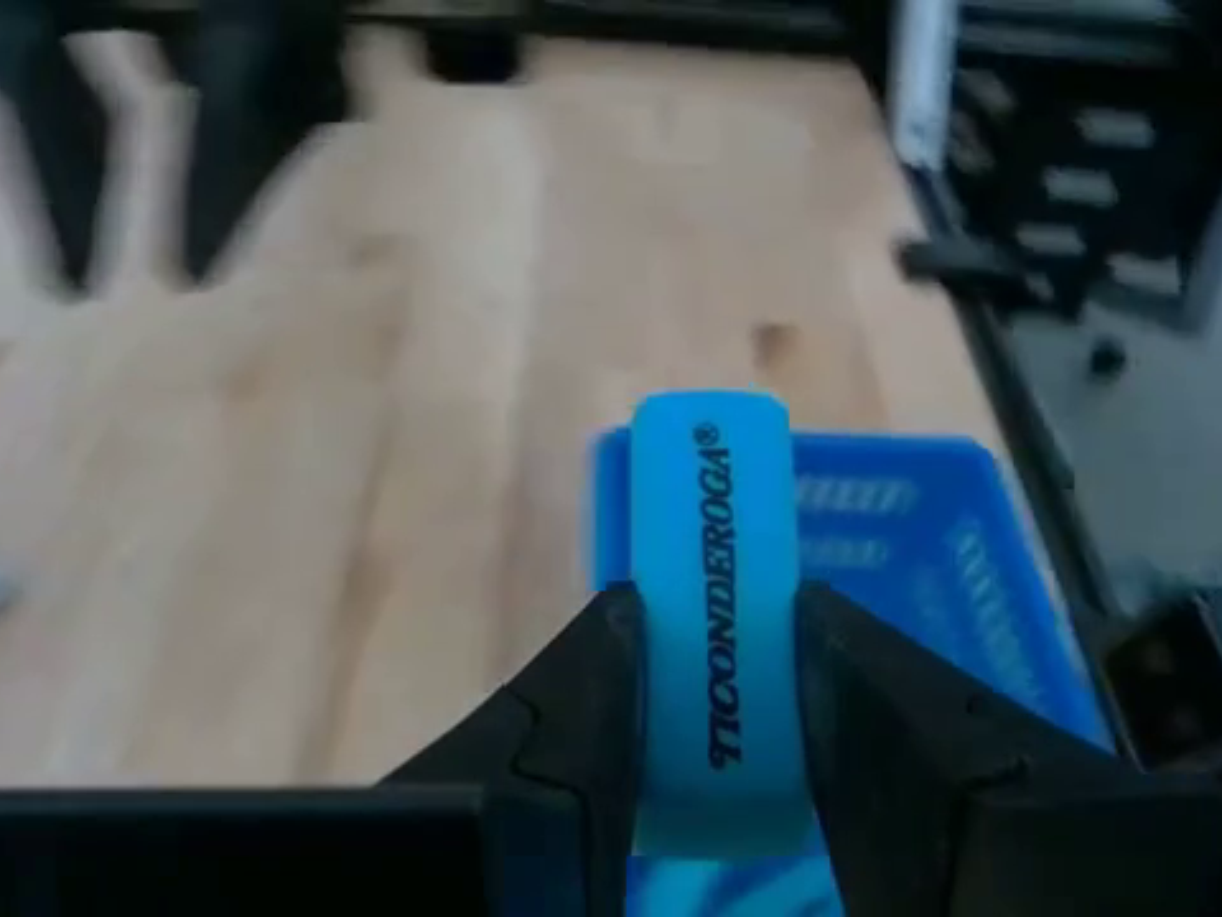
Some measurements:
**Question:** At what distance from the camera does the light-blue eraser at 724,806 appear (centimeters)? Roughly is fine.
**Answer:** approximately 8 centimeters

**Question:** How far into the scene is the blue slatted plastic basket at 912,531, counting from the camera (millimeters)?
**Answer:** approximately 244 millimeters

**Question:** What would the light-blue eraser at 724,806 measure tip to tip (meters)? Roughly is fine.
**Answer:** approximately 0.05 meters

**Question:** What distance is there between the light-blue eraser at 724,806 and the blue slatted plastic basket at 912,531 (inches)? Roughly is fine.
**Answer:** approximately 7 inches

